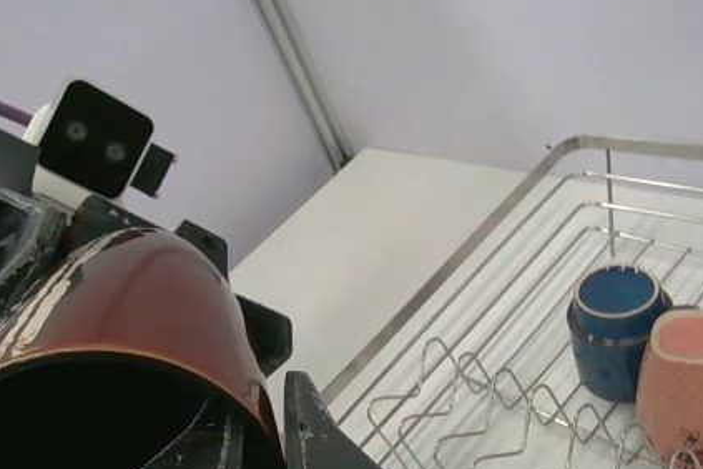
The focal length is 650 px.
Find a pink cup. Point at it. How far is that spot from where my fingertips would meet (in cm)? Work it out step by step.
Where the fingertips would meet: at (271, 387), depth ≈ 14.9 cm
Pink cup: at (698, 380), depth ≈ 35.0 cm
Ahead = object depth − fingertip depth = 35.0 − 14.9 = 20.1 cm
Right of the fingertips ≈ 22.7 cm
Down from the fingertips ≈ 2.4 cm
Straight-line distance = √(ahead² + right² + down²) = √(20.1² + 22.7² + 2.4²) = 30.4 cm
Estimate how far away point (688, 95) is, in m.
0.53
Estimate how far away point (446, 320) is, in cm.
61.0
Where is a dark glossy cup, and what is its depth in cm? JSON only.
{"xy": [148, 321], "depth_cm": 11.4}
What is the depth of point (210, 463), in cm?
9.3
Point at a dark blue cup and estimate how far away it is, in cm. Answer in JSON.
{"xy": [617, 301], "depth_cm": 41.4}
